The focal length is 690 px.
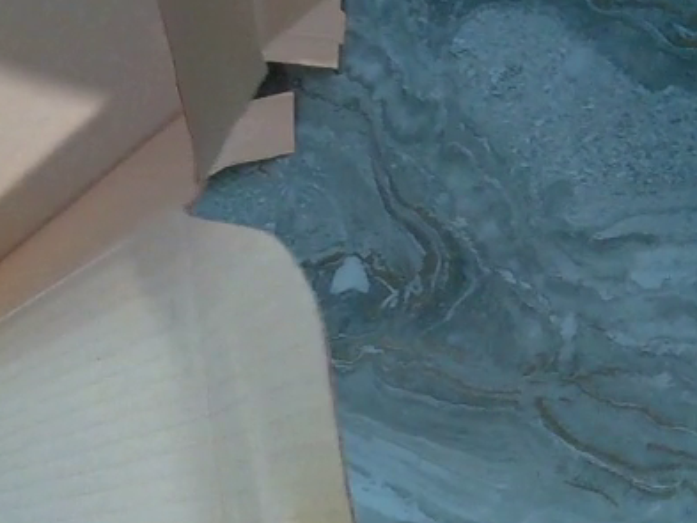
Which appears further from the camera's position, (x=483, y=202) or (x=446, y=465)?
(x=483, y=202)

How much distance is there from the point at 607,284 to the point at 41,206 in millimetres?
181

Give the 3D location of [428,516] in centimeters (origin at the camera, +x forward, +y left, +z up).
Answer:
(24.9, -2.9, -9.4)

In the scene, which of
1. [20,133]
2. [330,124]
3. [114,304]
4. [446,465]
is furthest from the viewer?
[330,124]

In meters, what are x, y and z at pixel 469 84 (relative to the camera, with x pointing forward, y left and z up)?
(0.303, -0.052, 0.076)

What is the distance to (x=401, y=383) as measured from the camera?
27.5 cm

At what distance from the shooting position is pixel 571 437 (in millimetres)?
226

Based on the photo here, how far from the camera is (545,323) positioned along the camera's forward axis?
246 millimetres

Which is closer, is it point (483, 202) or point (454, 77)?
point (483, 202)

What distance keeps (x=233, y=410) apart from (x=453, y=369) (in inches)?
6.45

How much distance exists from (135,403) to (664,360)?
164 millimetres

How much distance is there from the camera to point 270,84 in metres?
0.382

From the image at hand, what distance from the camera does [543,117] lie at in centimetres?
27.4

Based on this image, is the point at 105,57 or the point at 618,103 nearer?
the point at 105,57

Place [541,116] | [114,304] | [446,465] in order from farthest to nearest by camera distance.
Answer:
[541,116] → [446,465] → [114,304]

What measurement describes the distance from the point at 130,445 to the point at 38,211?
0.097 meters

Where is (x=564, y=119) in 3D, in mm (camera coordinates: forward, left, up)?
(268, -82, 54)

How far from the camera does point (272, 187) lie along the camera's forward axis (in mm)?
365

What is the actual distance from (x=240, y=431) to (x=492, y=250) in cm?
17.9

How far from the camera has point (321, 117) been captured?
0.358m

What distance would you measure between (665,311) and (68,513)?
0.183 m

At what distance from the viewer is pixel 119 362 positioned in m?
0.137

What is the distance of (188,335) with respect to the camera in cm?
12.3
